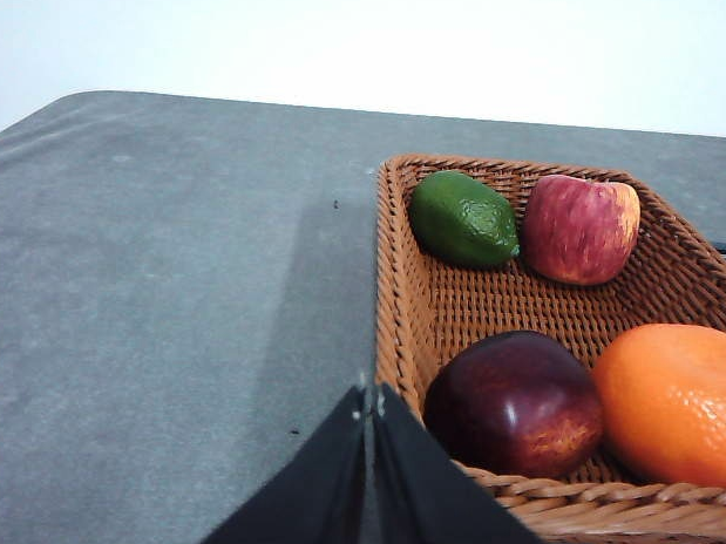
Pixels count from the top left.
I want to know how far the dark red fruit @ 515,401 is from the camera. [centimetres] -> 19.5
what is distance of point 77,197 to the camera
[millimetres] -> 448
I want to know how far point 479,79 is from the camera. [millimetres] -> 690
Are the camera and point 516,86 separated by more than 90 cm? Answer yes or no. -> No.
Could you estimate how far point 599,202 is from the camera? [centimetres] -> 32.2
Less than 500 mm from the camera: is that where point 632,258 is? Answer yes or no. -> Yes.
